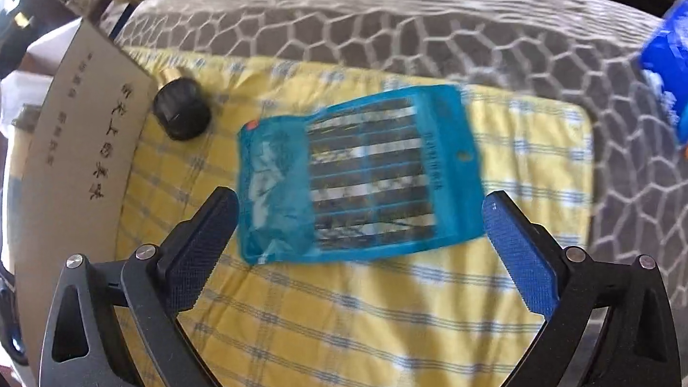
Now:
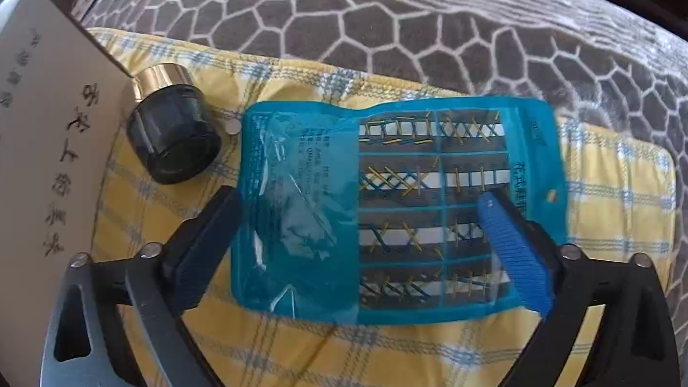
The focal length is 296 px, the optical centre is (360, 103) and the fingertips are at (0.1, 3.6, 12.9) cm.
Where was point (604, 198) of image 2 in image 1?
[490, 145]
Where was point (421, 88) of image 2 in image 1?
[335, 68]
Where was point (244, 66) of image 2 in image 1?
[227, 65]
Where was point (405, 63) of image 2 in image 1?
[329, 53]
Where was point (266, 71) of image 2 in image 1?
[241, 67]
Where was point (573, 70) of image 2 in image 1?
[471, 44]
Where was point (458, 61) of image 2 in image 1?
[366, 48]
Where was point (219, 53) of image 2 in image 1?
[213, 57]
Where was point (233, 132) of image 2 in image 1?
[220, 104]
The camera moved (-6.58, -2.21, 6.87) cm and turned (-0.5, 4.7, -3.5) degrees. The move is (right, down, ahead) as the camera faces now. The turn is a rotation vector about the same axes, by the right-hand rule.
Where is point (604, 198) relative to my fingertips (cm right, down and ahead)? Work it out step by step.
Match in image 1: (490, 145)
Lens distortion: too large to triangulate
Estimated depth ~ 11.3 cm
Right of the camera ~ 13.1 cm
Down from the camera ~ 5.1 cm
Offset = (right, down, depth) - fingertips = (13.1, 5.1, 11.3) - (0.1, 3.6, 12.9) = (13.0, 1.5, -1.6) cm
Between the fingers? no
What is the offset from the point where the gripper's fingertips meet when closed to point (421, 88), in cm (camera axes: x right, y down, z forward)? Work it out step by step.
Match in image 1: (335, 68)
Lens distortion: small
With the camera's turn undone = (335, 68) rotated by (0.5, -4.7, 3.5) degrees = (313, 63)
Parallax in x = 313 - 421 = -108 px
Pixels from centre = 313 - 360 = -47 px
Depth = (focal length * move right - pixels from centre * move ahead) / parallax = (296 * (-6.58) - (-47) * 6.87) / (-108) = (-1947.68 - (-322.89)) / (-108) = -1624.79 / (-108) = 15.0 cm
Right of the camera = (x - centre x) * depth / focal length = (421 - 360) * 15.0 / 296 = 3.1 cm
Down from the camera = (y - centre y) * depth / focal length = (88 - 103) * 15.0 / 296 = -0.8 cm
Offset = (right, down, depth) - fingertips = (3.1, -0.8, 15.0) - (0.1, 3.6, 12.9) = (3.0, -4.4, 2.1) cm
Between the fingers? no
